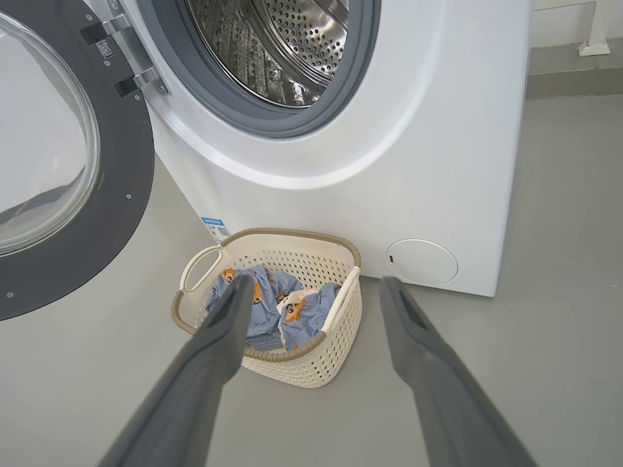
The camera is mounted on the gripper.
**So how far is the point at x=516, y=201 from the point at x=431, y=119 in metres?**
0.41 m

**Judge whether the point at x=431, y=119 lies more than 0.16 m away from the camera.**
yes

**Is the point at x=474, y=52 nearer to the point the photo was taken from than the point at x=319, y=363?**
yes

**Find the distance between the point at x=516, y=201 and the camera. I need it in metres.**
0.63 m

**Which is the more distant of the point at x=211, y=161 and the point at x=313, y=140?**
the point at x=211, y=161

